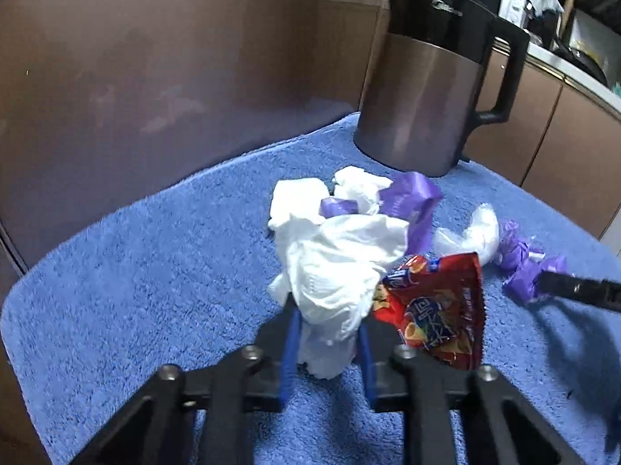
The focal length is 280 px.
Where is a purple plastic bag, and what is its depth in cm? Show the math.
Location: (331, 206)
Endpoints: (319, 209), (357, 203)
Apparent span = √((357 - 319)² + (209 - 203)²) = 38 px
Actual span ≈ 2.6 cm
Depth = focal length · actual span / apparent span = 280 · 2.6 / 38 = 19.2 cm
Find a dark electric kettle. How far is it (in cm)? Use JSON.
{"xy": [417, 119], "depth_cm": 29.6}
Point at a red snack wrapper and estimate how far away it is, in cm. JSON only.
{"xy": [433, 301], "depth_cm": 13.3}
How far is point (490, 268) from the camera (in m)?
0.218
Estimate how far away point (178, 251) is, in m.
0.179
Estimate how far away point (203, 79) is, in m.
0.213
